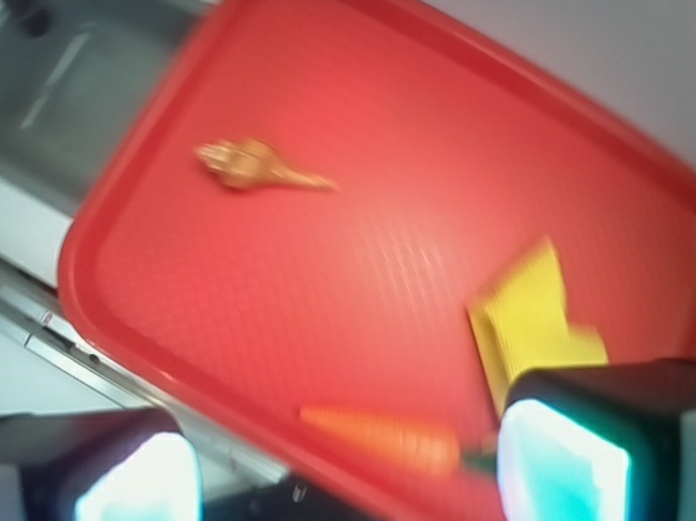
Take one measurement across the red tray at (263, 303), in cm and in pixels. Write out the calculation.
Actual size ≈ 30.3 cm
Edges: (286, 460), (525, 62)
Size in pixels = √((525 − 286)² + (460 − 62)²) = 464 px
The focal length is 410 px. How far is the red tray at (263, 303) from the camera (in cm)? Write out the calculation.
Distance from the camera = focal length × actual size / size in pixels = 410 × 30.3 / 464 = 26.8 cm
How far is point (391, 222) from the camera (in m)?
0.27
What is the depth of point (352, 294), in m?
0.26
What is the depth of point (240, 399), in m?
0.25
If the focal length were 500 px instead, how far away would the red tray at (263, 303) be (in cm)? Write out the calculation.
Distance from the camera = focal length × actual size / size in pixels = 500 × 30.3 / 464 = 32.7 cm
